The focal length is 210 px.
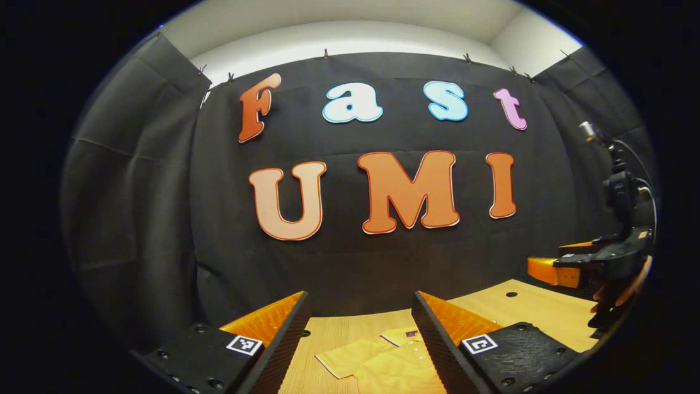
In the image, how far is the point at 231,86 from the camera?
77.5 cm

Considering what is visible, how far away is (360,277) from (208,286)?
66.6cm

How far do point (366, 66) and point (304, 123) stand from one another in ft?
1.50

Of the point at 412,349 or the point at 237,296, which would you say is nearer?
the point at 412,349

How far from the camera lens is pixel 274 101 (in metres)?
0.76

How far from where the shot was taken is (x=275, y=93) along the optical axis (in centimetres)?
76.5

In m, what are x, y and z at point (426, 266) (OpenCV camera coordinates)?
(0.308, 0.318, 0.723)

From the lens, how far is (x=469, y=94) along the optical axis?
764 millimetres

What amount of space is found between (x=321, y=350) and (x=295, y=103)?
1.07 meters

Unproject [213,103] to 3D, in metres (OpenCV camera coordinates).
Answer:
(-0.721, -0.569, 0.765)

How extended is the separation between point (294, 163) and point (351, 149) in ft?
0.74

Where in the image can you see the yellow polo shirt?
(396,380)

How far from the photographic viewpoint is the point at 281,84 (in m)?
0.77

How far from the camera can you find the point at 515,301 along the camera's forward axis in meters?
0.51

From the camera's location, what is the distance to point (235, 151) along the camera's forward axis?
2.461ft

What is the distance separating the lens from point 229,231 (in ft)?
2.37

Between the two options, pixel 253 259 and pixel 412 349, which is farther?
pixel 253 259
